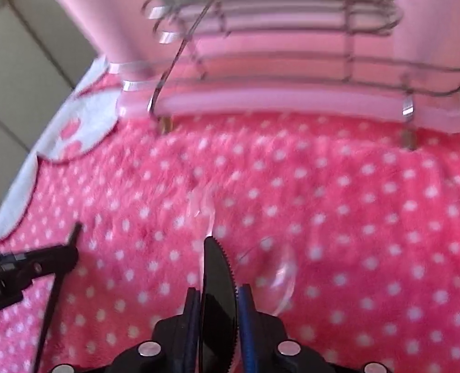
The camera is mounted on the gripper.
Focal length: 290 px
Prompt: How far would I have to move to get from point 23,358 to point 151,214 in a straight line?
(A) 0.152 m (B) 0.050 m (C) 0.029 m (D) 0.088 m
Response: (A) 0.152 m

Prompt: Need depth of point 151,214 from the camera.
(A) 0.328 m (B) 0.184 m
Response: (B) 0.184 m

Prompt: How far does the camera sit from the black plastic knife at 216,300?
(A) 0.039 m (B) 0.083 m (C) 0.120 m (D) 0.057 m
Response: (C) 0.120 m

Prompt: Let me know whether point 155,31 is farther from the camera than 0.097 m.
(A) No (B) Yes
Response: (B) Yes

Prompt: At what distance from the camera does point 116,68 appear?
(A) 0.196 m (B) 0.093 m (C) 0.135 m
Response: (A) 0.196 m

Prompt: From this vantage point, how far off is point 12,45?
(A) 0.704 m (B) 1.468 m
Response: (A) 0.704 m

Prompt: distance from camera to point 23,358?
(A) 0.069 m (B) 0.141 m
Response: (B) 0.141 m

